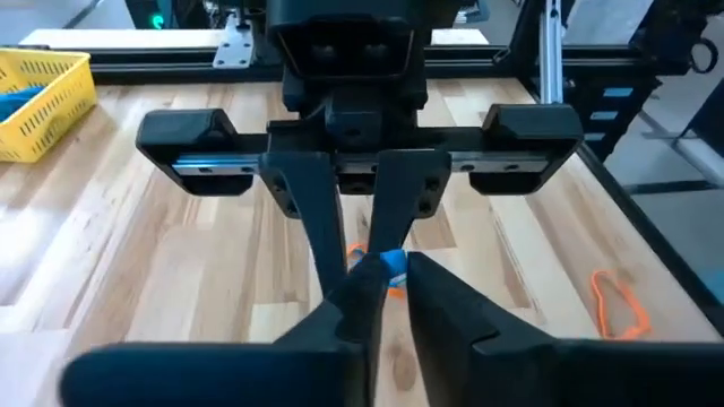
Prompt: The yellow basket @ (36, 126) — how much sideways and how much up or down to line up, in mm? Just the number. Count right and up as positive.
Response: [-349, 6]

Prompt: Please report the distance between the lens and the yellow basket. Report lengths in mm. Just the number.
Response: 374

